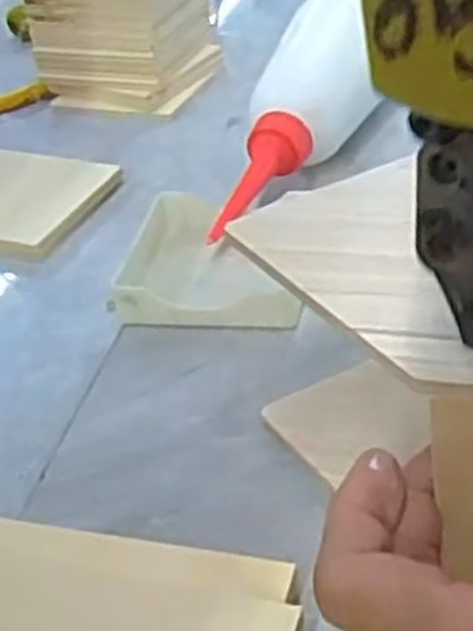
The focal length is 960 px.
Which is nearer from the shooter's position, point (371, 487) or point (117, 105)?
point (371, 487)

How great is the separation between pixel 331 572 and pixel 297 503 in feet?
0.314

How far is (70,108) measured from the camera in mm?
580

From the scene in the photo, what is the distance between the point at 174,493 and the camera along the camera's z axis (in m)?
0.321

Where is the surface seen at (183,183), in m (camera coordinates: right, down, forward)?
(-0.027, -0.069, 0.500)

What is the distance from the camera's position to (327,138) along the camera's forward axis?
0.459 m

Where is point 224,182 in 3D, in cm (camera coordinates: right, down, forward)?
(-0.6, -6.9, 49.4)

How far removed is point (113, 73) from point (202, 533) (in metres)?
0.331

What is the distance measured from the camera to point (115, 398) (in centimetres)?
36.2

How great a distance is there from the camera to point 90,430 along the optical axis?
1.153 feet

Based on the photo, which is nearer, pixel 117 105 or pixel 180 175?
pixel 180 175

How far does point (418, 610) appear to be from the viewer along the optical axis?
0.640 ft

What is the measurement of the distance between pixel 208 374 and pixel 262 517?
7.0 centimetres

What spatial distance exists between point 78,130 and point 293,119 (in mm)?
167

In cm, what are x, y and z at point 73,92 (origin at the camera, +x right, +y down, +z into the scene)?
(-9.8, -13.5, 57.8)

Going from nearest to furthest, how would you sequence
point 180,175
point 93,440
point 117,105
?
1. point 93,440
2. point 180,175
3. point 117,105

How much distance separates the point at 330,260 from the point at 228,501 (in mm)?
93

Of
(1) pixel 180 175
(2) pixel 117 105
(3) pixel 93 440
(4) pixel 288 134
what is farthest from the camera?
(2) pixel 117 105

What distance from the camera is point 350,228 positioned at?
0.909 ft

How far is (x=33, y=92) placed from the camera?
0.596m

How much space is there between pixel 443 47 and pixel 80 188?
1.130 feet

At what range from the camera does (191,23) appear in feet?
1.883

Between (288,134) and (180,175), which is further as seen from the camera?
(180,175)
